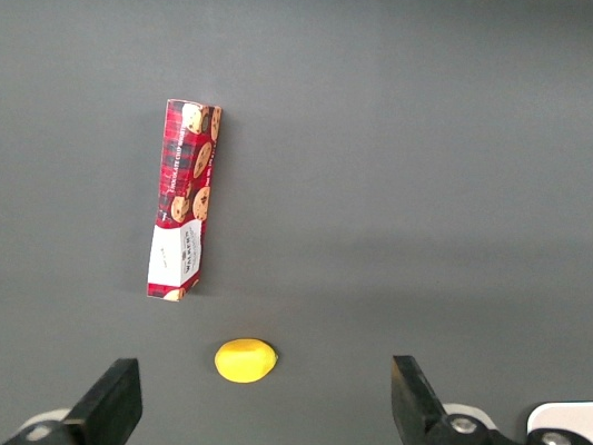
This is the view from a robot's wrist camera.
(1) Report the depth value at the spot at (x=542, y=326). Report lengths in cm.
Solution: 60.7 centimeters
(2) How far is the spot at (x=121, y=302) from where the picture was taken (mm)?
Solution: 581 millimeters
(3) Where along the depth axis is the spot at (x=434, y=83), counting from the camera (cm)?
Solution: 53.6 centimeters
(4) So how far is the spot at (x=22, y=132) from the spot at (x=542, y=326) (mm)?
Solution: 740 millimeters
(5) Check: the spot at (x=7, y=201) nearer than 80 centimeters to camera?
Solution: yes
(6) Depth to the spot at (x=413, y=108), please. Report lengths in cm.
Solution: 54.1 centimeters
